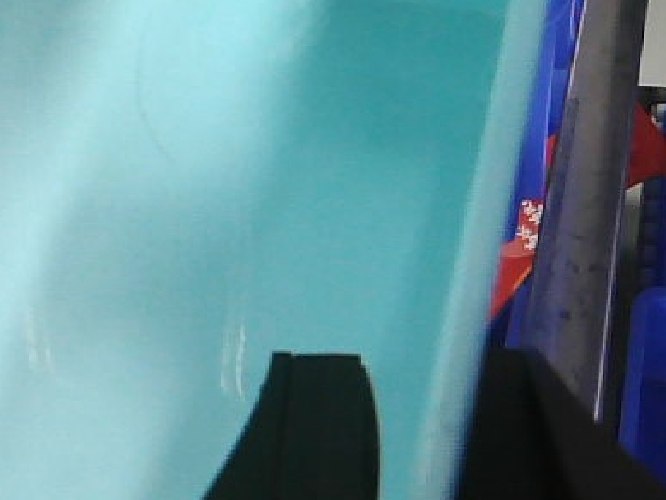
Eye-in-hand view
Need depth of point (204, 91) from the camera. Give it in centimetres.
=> 21.9 cm
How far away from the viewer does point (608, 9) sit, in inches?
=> 19.2 in
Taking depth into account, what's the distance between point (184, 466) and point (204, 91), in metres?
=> 0.098 m
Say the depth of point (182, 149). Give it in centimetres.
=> 21.9 cm
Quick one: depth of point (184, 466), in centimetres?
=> 23.2 cm
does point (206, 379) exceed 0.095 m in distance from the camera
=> yes
